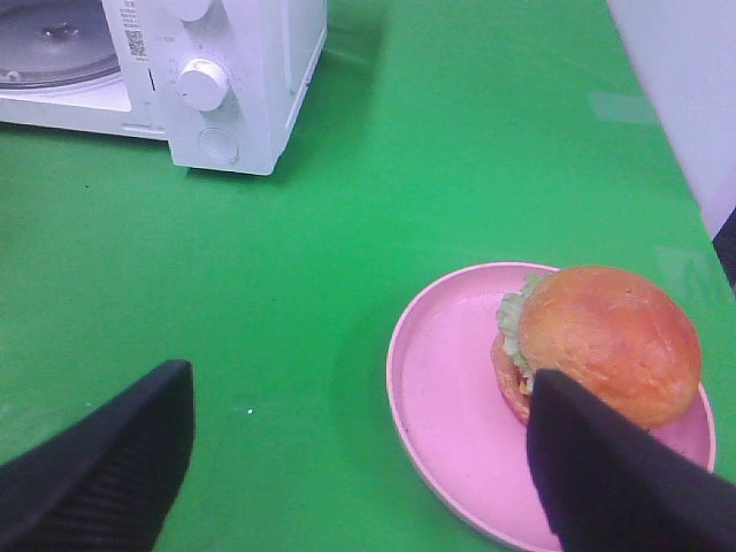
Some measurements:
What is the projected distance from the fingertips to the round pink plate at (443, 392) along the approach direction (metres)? 0.225 m.
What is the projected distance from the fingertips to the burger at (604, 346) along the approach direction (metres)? 0.170 m.
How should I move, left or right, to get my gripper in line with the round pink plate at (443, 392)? Should be right.
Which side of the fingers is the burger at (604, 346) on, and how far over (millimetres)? It's 131 mm right.
